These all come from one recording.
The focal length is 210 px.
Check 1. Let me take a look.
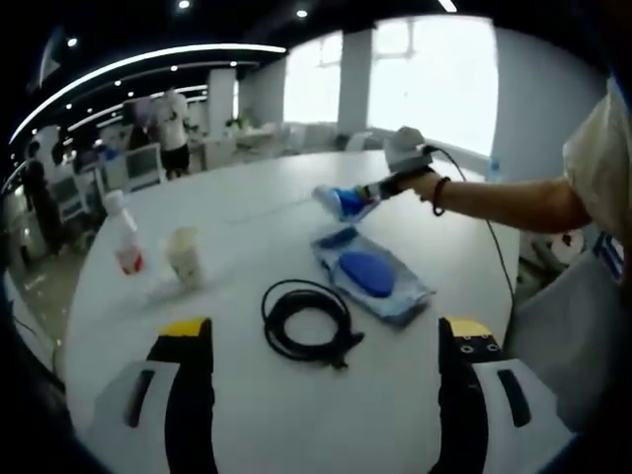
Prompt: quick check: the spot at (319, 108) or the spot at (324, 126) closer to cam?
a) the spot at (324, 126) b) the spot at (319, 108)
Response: a

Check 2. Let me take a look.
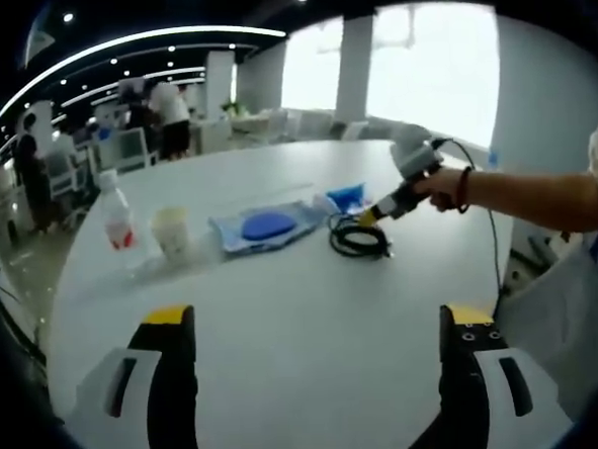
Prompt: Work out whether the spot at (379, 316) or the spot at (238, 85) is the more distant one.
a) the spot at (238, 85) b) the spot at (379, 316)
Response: a

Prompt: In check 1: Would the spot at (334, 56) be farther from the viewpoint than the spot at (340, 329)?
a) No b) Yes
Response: b

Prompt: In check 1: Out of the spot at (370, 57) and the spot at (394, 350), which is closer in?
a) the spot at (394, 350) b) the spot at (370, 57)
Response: a

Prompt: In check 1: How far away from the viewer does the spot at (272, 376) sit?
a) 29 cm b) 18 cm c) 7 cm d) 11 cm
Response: b

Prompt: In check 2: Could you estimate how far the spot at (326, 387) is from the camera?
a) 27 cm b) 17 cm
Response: b

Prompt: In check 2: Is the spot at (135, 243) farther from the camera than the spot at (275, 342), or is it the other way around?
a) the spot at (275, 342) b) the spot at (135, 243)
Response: b

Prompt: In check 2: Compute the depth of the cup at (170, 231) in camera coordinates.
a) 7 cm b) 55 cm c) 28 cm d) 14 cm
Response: c

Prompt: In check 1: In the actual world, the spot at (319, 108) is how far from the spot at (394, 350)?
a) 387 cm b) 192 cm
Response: a

